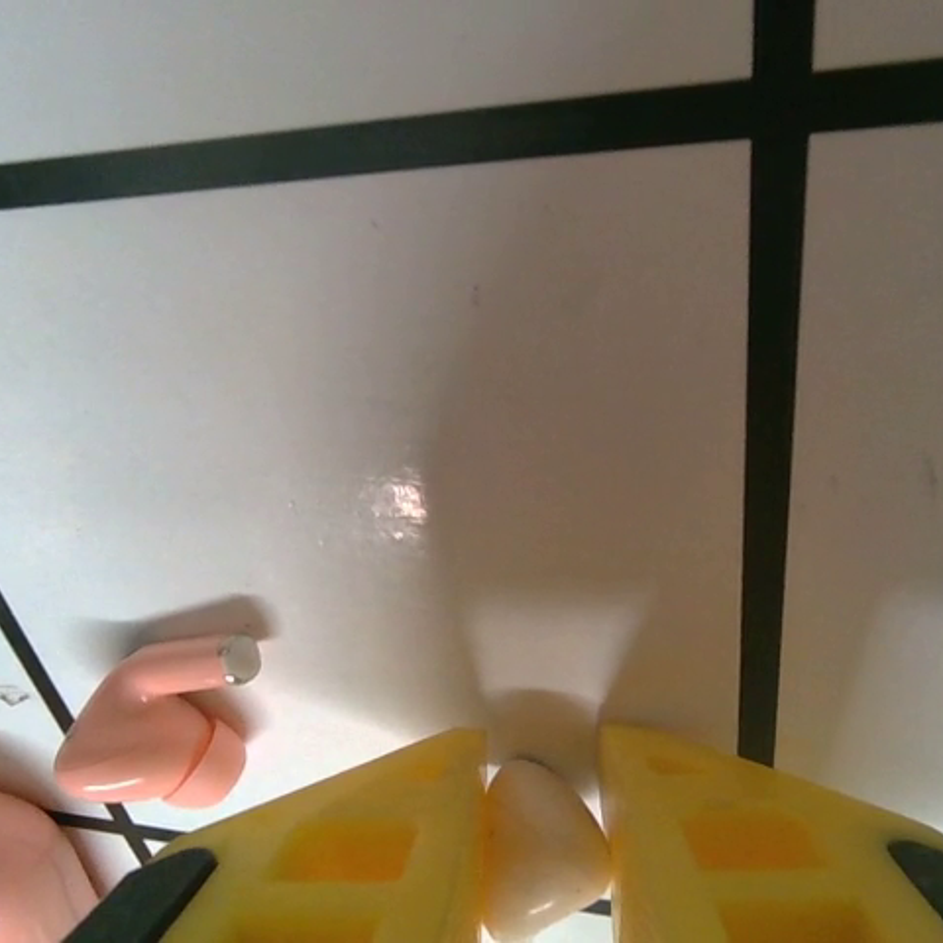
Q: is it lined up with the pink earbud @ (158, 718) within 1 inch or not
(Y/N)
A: N
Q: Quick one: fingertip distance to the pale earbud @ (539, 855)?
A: 0.4 inches
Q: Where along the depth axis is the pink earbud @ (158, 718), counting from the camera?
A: 3.8 inches
